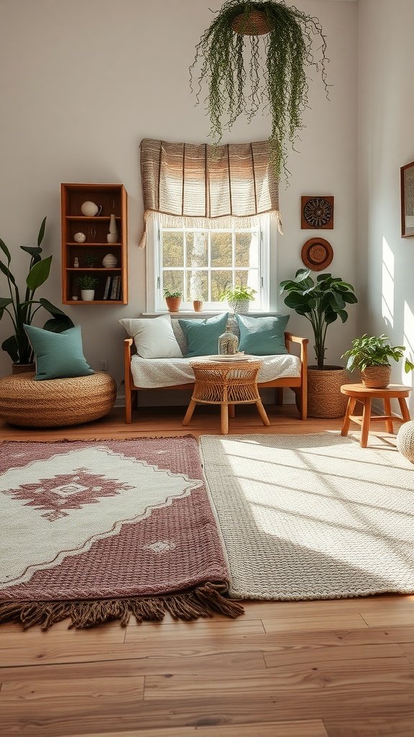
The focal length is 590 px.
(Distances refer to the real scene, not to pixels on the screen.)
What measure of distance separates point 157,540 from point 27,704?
3.10 ft

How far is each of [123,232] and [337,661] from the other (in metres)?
4.23

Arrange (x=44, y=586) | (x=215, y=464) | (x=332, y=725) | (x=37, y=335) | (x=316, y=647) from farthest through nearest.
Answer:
(x=37, y=335) > (x=215, y=464) > (x=44, y=586) > (x=316, y=647) > (x=332, y=725)

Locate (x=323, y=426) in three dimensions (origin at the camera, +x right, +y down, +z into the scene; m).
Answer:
(0.91, 0.45, 4.62)

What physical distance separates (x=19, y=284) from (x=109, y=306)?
0.84m

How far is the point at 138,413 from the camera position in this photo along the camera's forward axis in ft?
17.1

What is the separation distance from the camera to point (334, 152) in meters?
5.54

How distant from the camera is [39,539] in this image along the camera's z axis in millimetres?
2316

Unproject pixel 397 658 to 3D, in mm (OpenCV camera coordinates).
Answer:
(503, 765, 1565)

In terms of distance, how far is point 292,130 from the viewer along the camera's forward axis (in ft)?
10.5

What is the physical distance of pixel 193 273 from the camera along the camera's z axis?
562 centimetres

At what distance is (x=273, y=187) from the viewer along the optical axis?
5.38 m

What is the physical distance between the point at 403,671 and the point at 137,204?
4.65m

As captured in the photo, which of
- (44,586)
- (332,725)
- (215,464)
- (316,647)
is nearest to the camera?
(332,725)

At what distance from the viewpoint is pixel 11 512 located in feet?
8.61

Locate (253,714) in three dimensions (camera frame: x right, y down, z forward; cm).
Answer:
(11, 78, 134)

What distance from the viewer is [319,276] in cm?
529

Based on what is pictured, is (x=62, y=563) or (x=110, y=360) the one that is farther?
(x=110, y=360)

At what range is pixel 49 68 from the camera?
5273 mm

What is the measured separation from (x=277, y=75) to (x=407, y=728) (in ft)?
9.06

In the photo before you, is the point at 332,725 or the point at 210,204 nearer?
the point at 332,725

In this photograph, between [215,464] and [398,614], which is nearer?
[398,614]

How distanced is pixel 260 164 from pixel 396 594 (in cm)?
431
